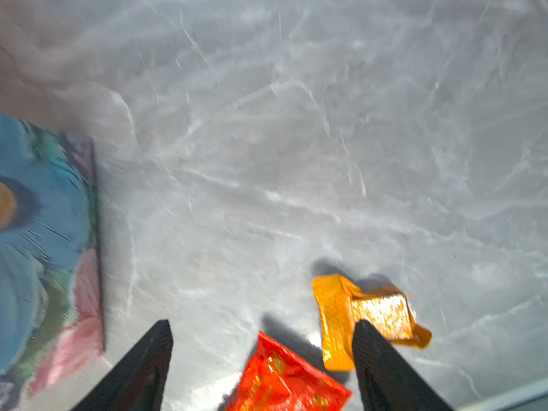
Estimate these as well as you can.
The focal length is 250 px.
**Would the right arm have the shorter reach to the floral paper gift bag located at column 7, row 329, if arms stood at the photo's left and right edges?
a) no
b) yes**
a

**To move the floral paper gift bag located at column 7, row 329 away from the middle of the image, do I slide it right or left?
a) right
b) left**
b

